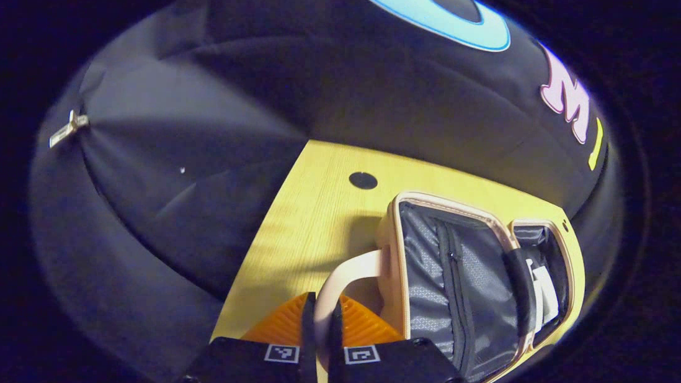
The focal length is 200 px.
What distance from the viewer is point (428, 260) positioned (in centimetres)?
20.9

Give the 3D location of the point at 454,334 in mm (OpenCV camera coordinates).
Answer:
(133, 174, 137)

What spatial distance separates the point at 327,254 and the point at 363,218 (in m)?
0.093

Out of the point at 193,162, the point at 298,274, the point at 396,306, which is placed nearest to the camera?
the point at 396,306

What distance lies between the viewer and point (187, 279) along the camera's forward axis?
0.314 metres

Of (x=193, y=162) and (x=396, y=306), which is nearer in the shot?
(x=396, y=306)

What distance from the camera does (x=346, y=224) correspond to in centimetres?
29.9

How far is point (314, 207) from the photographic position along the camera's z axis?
31.6 centimetres

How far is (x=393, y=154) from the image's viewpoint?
461 millimetres

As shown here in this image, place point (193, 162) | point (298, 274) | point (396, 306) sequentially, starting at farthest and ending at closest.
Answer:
point (193, 162) > point (298, 274) > point (396, 306)

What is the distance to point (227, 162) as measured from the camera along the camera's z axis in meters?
0.381

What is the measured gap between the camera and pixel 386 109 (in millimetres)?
337

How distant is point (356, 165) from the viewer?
0.418 meters

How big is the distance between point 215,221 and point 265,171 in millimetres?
175

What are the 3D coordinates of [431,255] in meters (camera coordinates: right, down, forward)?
(0.111, 0.085, 0.214)

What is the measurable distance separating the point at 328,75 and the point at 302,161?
20.2cm

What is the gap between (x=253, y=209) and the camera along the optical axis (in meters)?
0.410

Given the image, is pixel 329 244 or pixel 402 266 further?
pixel 329 244

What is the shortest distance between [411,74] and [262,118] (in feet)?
0.944

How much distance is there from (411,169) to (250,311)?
0.432 meters

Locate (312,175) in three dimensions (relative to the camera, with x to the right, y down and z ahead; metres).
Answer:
(-0.053, -0.033, 0.373)

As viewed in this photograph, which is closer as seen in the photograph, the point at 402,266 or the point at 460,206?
the point at 402,266

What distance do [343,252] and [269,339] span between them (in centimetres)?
19.5
